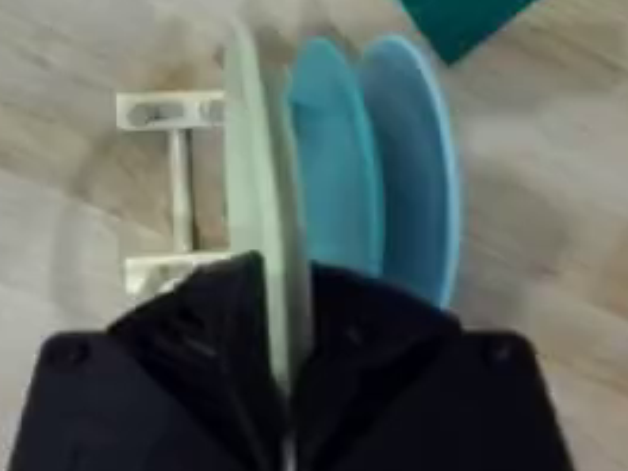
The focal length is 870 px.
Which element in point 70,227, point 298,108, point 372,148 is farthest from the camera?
point 70,227

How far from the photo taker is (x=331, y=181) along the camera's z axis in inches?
11.74

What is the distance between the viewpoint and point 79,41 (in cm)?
35.6

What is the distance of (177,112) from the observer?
0.352 meters

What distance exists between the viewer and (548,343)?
1.315 feet

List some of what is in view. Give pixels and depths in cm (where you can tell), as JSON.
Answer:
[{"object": "dish rack", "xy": [179, 184], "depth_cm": 36.0}, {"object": "plate", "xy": [262, 184]}]

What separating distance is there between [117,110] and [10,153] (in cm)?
5.2

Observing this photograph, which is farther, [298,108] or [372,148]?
[298,108]

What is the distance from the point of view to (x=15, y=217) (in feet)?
1.190

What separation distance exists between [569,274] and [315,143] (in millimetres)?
147

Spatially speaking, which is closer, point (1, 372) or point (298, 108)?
point (298, 108)

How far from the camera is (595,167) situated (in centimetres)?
39.2

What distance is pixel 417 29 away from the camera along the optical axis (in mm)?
374

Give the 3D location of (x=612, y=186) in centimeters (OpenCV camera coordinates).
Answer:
(13.3, -2.2, 39.4)

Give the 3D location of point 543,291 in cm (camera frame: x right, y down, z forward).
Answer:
(10.3, 2.5, 39.7)

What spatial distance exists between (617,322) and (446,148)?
0.185 metres

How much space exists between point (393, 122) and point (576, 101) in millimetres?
132

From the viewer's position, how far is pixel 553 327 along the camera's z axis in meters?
0.400
